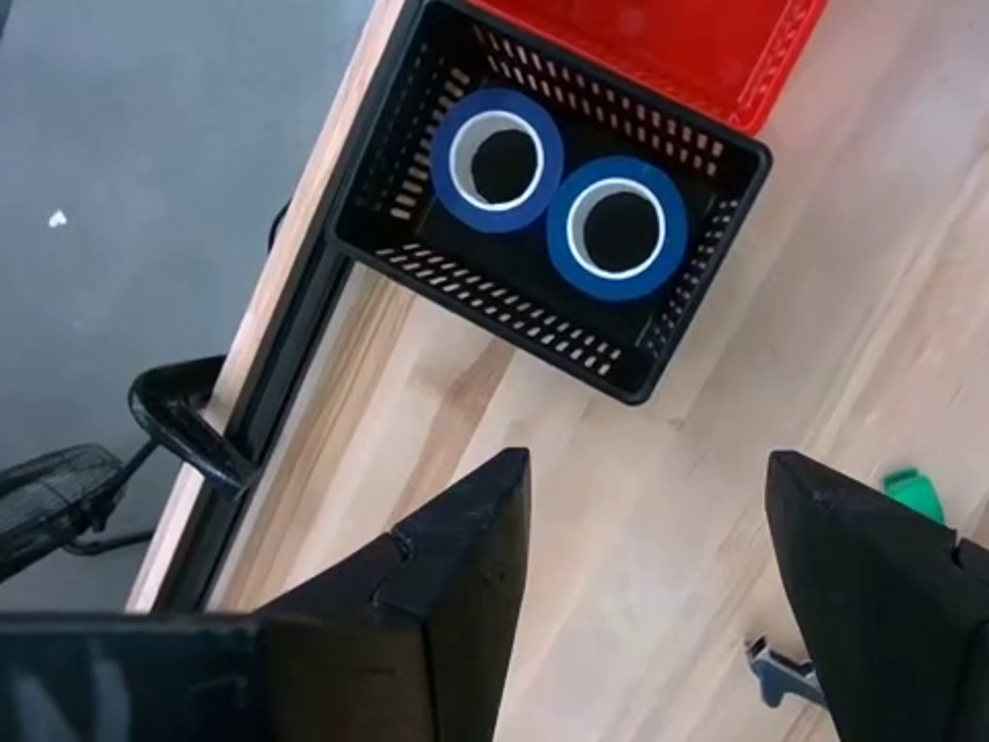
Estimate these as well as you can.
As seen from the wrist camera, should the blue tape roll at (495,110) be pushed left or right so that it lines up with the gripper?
Right
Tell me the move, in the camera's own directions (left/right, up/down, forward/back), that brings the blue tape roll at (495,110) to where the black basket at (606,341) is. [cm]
Right 4.9 centimetres / down 10.0 centimetres / forward 2.4 centimetres
